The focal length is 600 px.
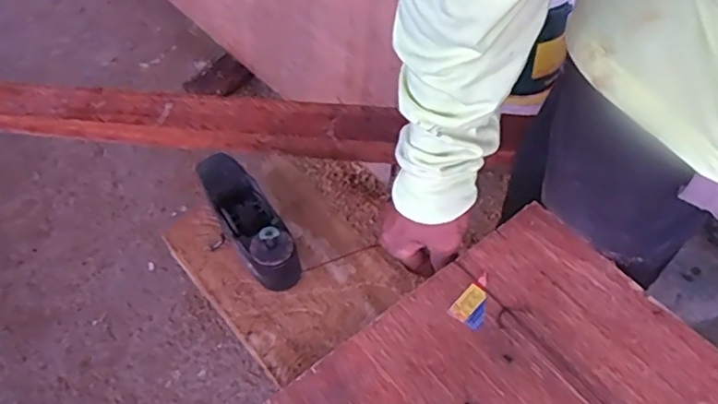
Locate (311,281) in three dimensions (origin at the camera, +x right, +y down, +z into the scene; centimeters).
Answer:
(-4.3, 7.2, 53.6)

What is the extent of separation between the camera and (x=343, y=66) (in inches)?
43.31

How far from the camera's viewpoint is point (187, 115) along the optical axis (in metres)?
0.66

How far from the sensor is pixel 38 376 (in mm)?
1045

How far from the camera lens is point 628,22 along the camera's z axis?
419mm

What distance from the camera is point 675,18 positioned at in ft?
1.29

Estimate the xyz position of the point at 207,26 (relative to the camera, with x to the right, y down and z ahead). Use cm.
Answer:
(-37.7, -43.7, 148.0)

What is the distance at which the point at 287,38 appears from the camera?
123.1 cm

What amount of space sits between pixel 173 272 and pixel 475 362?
0.82 m

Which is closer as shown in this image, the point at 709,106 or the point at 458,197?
the point at 709,106

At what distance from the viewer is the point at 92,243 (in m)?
1.22

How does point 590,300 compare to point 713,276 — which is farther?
point 713,276

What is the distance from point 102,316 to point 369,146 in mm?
734

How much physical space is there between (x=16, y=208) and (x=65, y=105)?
72.0cm

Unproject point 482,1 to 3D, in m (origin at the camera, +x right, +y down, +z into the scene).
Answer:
(0.072, -0.117, 0.347)

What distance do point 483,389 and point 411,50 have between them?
0.857 ft

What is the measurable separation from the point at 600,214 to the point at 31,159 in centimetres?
131.4

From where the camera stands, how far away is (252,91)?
1446mm

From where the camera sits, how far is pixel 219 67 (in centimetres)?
143.7

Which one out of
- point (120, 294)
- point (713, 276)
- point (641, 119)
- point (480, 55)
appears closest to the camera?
point (480, 55)

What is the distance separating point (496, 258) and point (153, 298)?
2.627 ft

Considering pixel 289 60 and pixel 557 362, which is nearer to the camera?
pixel 557 362

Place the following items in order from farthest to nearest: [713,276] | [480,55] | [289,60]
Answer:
1. [289,60]
2. [713,276]
3. [480,55]
